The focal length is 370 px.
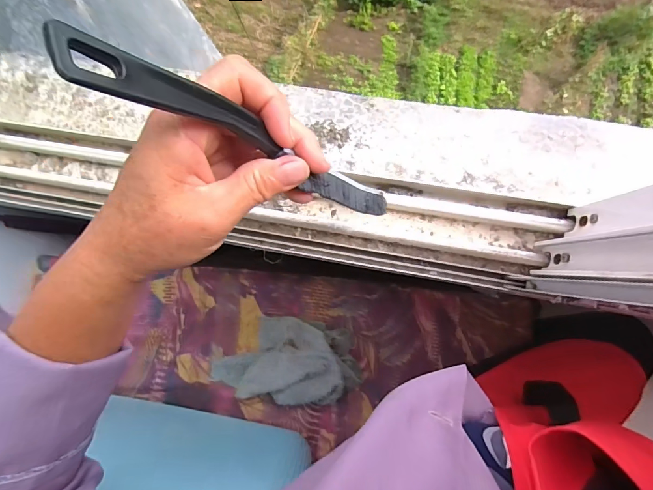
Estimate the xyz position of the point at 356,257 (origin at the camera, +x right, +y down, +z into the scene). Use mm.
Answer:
(27, 11, 331)

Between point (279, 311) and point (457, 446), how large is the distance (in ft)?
1.365

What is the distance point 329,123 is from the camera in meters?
0.352

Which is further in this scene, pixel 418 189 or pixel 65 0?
pixel 65 0

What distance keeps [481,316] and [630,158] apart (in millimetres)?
316

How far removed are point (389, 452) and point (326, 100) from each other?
29.8 centimetres

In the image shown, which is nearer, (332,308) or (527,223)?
(527,223)

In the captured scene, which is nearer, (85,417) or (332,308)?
(85,417)

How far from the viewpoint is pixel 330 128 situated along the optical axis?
351 millimetres

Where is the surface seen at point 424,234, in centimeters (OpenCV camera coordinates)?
(8.7, -1.0, 32.9)

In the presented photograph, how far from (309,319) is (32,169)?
408mm

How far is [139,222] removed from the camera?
17.4cm

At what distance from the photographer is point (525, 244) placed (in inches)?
12.41

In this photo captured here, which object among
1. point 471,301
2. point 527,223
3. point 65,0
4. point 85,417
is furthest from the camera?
point 65,0

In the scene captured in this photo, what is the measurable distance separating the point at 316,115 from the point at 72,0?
859mm

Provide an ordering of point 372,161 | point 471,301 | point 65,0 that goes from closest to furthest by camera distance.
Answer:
point 372,161 → point 471,301 → point 65,0

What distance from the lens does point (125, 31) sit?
3.372 ft

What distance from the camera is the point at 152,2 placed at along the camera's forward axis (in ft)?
3.575

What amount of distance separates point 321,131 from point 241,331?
15.82 inches

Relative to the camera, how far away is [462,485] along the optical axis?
210 mm

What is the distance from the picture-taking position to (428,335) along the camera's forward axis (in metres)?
0.584

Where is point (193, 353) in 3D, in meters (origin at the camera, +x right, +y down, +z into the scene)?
(-0.227, 0.185, 0.633)

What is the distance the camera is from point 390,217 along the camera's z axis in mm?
334
